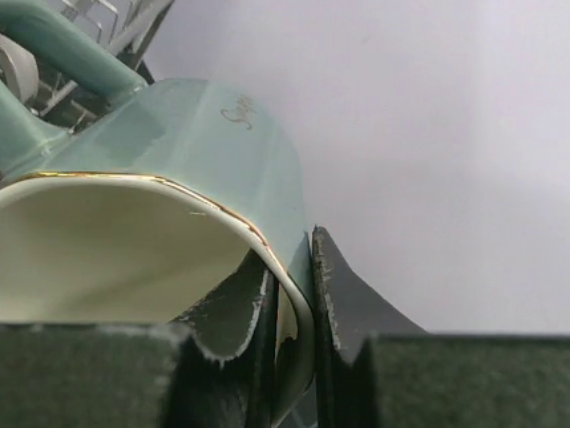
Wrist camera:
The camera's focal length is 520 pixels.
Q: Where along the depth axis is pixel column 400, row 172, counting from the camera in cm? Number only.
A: 72.4
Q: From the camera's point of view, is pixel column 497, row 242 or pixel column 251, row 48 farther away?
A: pixel column 251, row 48
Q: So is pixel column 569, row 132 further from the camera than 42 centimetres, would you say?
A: yes
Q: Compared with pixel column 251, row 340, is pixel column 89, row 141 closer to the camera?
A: no
